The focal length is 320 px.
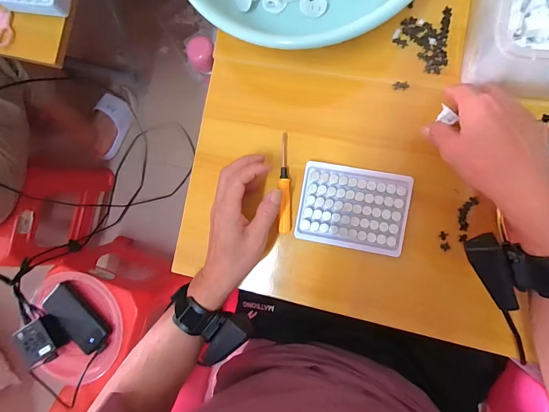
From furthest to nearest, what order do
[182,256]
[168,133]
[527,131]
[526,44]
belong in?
[168,133] > [182,256] > [526,44] > [527,131]

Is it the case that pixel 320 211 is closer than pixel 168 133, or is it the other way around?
pixel 320 211

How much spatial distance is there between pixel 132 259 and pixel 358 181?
749mm

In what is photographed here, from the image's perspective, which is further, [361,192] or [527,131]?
[361,192]

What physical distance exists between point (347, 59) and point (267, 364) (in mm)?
407

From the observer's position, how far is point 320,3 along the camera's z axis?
1.296 feet

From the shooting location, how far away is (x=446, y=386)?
43.5 cm

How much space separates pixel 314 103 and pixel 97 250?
719 mm

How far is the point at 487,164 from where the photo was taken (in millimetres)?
285

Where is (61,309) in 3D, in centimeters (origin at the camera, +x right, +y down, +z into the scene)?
(-41.4, 20.2, 62.6)

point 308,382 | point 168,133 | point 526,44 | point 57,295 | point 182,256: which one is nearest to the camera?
point 526,44

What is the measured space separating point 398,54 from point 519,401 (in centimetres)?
44.8

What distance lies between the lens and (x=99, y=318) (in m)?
0.63

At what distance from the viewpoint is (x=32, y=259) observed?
2.229ft

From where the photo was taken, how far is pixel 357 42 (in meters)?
0.41

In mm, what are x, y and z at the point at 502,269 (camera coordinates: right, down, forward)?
(206, 57, 292)

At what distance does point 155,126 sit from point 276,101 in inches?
24.36

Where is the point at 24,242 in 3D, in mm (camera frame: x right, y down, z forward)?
(-541, 79, 698)

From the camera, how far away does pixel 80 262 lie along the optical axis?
0.81 meters

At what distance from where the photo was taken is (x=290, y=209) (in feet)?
1.36

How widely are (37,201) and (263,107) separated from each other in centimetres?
59.5

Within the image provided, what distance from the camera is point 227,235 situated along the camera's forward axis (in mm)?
351

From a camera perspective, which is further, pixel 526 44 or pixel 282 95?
pixel 282 95
